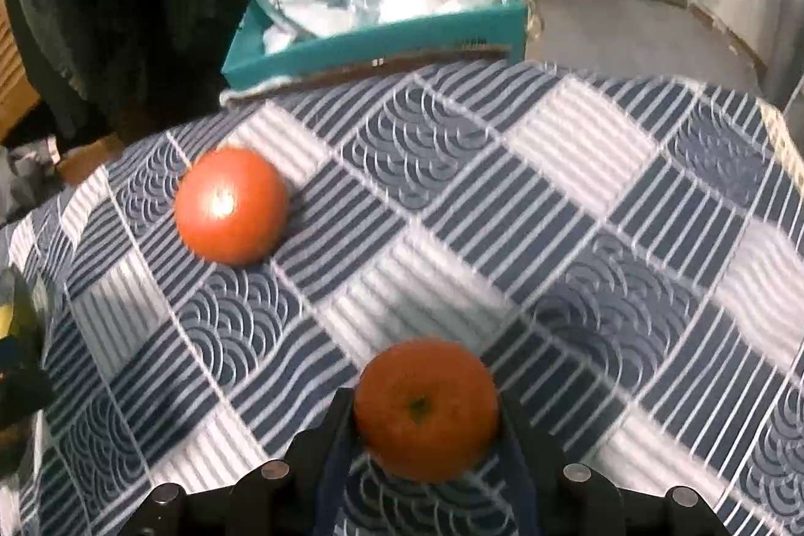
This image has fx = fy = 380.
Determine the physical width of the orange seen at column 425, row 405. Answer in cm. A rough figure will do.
4
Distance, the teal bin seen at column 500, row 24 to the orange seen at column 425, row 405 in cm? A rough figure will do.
40
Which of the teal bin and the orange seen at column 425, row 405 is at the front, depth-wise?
orange
